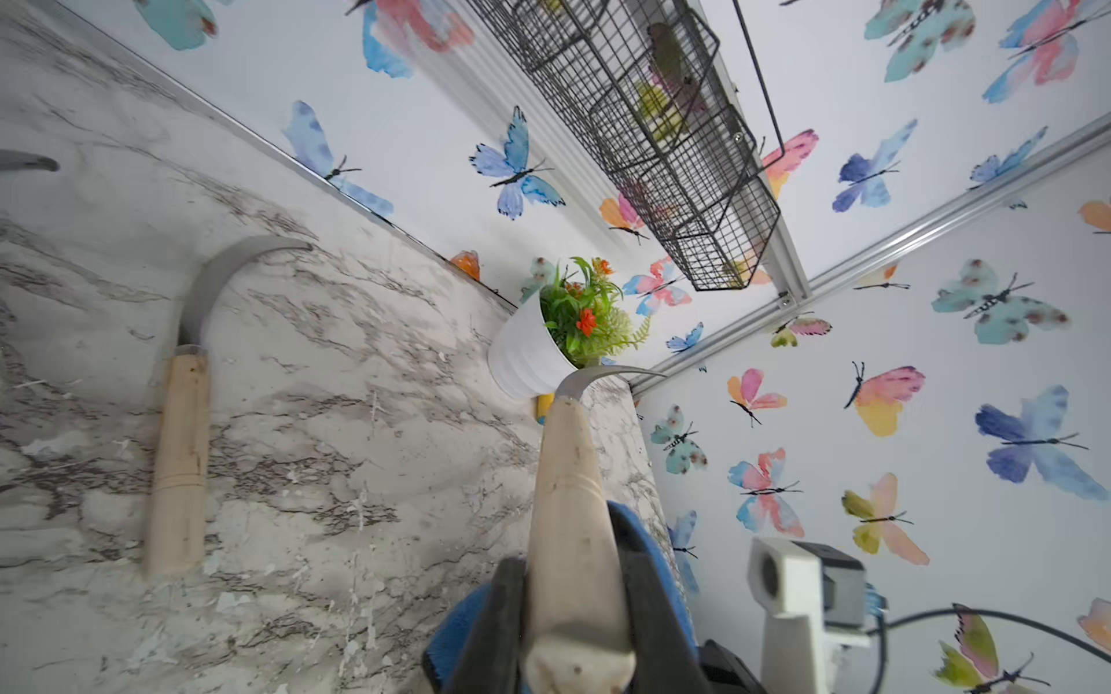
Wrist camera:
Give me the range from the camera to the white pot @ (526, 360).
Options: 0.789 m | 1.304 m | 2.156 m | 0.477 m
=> 0.477 m
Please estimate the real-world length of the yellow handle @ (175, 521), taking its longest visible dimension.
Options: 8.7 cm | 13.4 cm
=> 13.4 cm
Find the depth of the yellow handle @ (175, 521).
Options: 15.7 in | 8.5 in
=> 8.5 in
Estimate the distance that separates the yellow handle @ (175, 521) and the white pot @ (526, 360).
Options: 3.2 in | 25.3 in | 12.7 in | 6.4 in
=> 12.7 in
